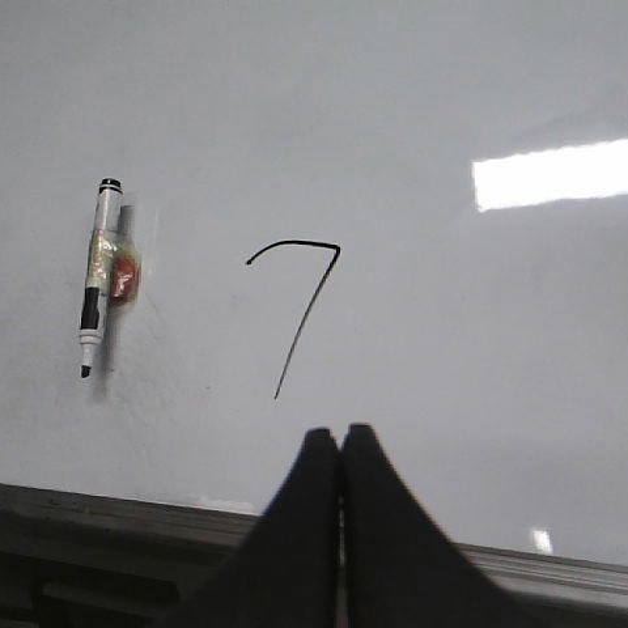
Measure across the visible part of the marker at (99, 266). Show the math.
Real size ≈ 13.7 cm
Edges: (84, 377), (111, 179)
Size in pixels = √((111 - 84)² + (377 - 179)²) = 200 px
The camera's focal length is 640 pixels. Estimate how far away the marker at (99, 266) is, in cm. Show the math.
Distance from the camera = focal length × real size / size in pixels = 640 × 13.7 / 200 = 43.8 cm
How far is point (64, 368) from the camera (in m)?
0.442
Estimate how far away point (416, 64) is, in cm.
40.0
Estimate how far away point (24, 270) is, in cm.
49.1
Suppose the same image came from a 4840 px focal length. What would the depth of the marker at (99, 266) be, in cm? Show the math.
Distance from the camera = focal length × real size / size in pixels = 4840 × 13.7 / 200 = 331.5 cm
